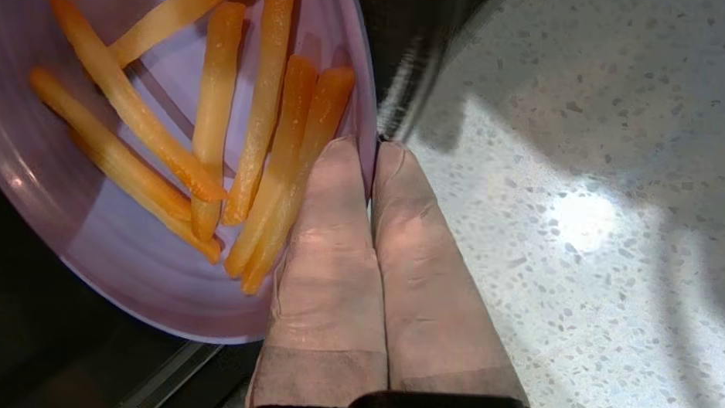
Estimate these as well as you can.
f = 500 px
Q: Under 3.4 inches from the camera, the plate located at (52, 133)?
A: No
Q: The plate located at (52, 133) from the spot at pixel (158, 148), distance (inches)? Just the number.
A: 2.4
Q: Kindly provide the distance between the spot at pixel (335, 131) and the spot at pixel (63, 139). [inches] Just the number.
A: 4.7
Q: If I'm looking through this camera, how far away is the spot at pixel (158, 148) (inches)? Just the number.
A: 6.1
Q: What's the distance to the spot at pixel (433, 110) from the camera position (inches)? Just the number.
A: 8.0
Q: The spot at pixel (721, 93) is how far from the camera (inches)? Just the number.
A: 6.2
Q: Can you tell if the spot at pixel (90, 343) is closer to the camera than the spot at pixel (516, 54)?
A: No
